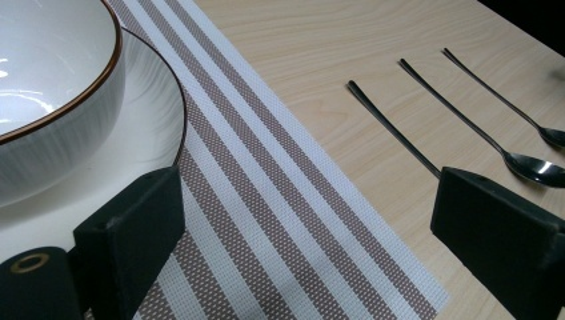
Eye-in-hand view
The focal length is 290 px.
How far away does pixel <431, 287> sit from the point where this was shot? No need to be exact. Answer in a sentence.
The distance between the lens and pixel <431, 287> is 16 centimeters.

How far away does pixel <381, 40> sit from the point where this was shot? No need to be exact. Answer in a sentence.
The distance between the lens and pixel <381, 40> is 33 centimeters.

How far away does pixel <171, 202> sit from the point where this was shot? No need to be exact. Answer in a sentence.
The distance between the lens and pixel <171, 202> is 8 centimeters.

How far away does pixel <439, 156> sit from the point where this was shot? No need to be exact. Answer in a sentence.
The distance between the lens and pixel <439, 156> is 23 centimeters.

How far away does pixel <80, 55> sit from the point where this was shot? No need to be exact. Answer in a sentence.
The distance between the lens and pixel <80, 55> is 13 centimeters.

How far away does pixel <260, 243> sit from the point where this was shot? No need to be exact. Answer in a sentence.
The distance between the lens and pixel <260, 243> is 15 centimeters.

